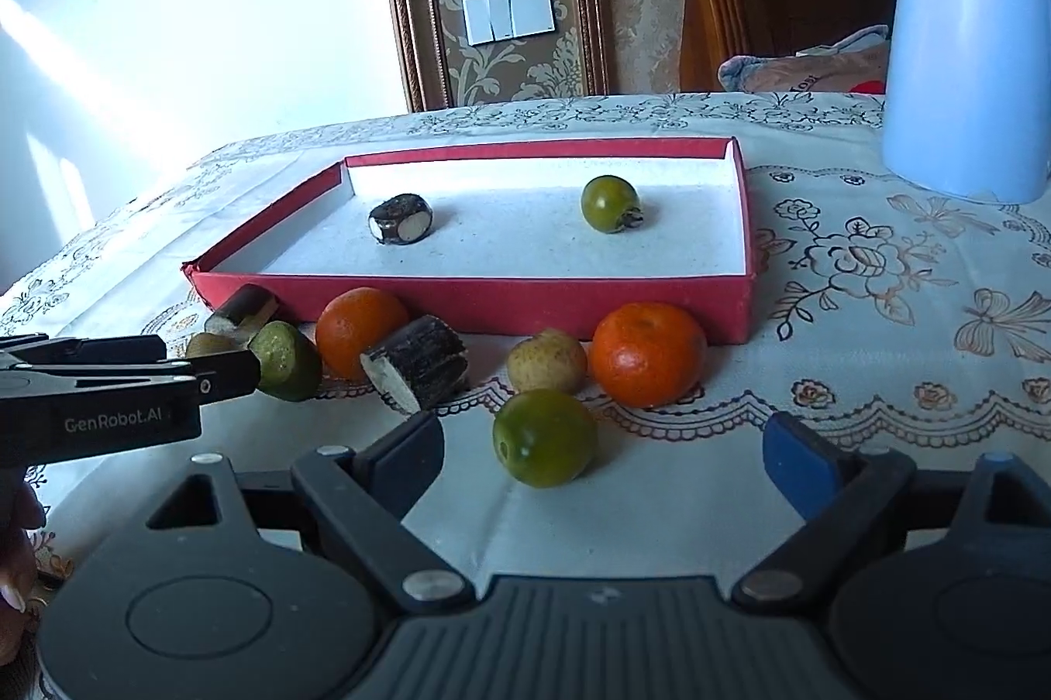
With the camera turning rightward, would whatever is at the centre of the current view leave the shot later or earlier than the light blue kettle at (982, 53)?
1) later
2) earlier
2
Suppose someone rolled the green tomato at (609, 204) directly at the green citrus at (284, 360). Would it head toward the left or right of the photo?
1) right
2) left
2
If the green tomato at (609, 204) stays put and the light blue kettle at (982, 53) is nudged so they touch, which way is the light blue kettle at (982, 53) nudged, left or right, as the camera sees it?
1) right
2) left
2
